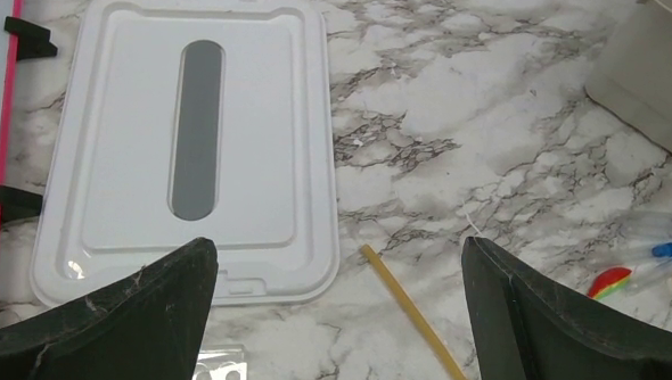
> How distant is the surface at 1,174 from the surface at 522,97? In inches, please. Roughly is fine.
Going straight from the surface at 522,97 to the surface at 1,174 covers 17in.
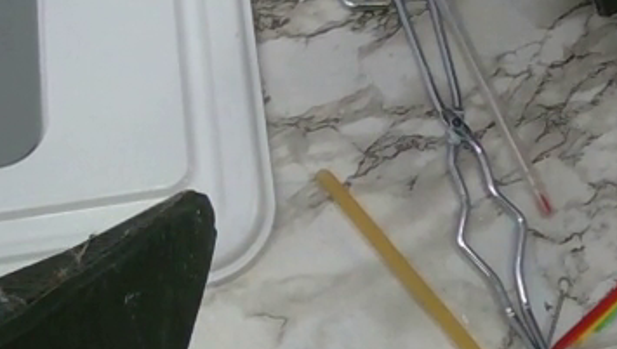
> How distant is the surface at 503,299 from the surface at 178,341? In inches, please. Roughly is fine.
Going straight from the surface at 178,341 to the surface at 503,299 covers 9in.
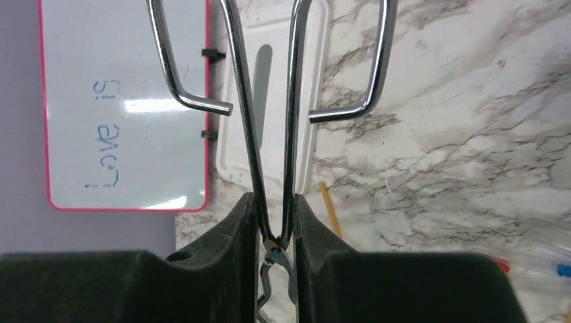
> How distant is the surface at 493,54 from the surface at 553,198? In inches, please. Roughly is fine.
Going straight from the surface at 553,198 to the surface at 493,54 covers 5in.
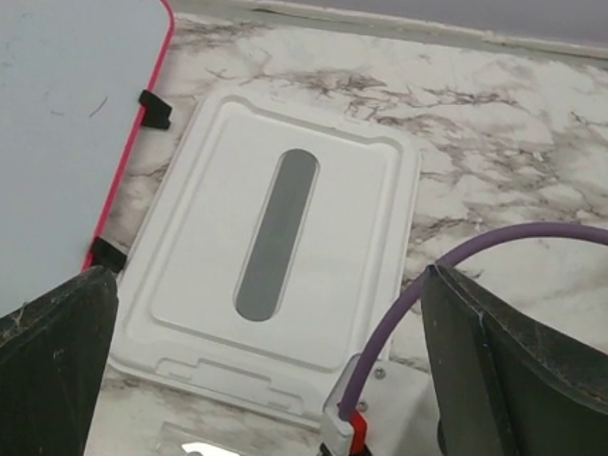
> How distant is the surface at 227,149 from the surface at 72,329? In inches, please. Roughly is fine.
Going straight from the surface at 72,329 to the surface at 227,149 covers 17in.
